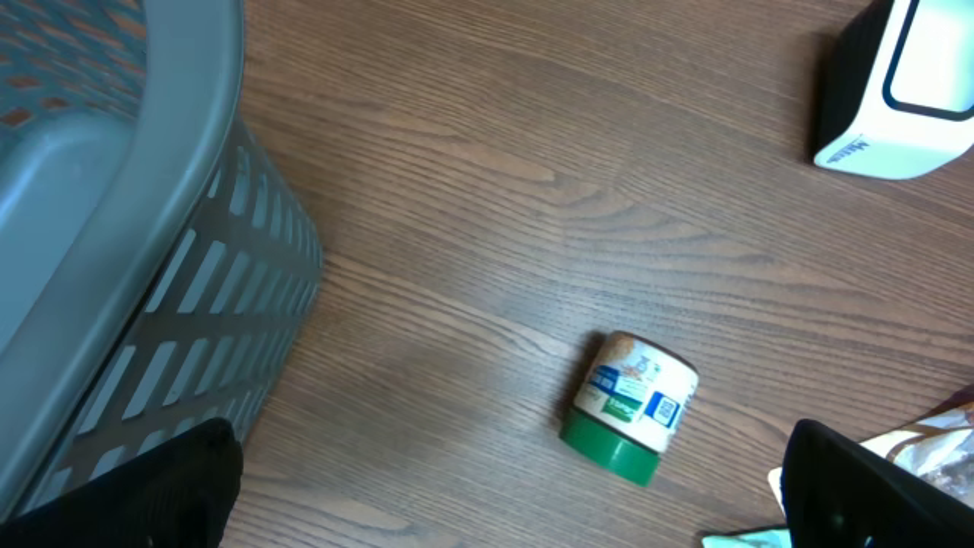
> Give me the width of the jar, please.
6.3 cm
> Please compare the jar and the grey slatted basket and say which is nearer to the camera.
the grey slatted basket
